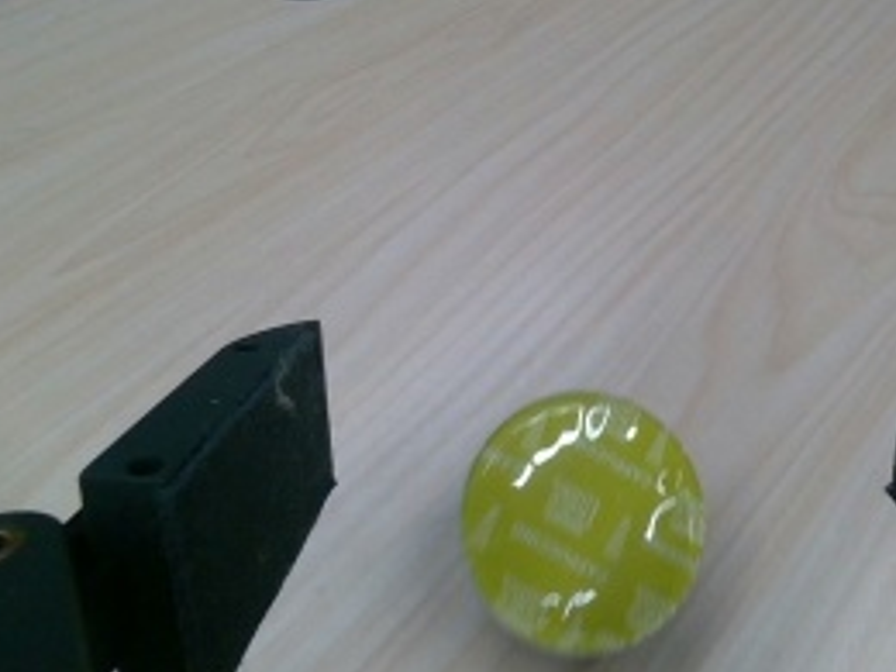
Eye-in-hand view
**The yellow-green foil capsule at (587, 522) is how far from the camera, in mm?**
146 mm.

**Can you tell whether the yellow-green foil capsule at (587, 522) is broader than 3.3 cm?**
Yes.

